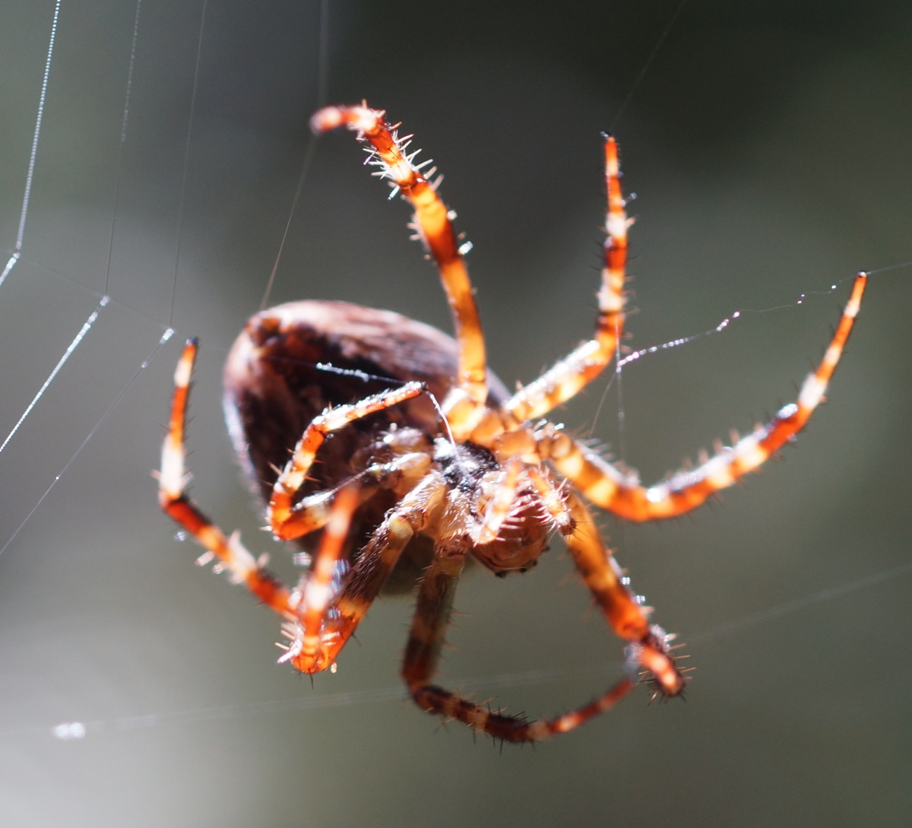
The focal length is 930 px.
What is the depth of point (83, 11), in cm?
5.1
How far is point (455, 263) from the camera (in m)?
0.04
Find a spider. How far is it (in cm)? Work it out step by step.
Location: (438, 458)
Edges: (175, 404), (701, 502)
Apparent size = √((701 - 175)² + (502 - 404)²) = 535 px
True size ≈ 2.1 cm
Depth = focal length × true size / apparent size = 930 × 2.1 / 535 = 3.7 cm
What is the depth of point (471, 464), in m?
0.04
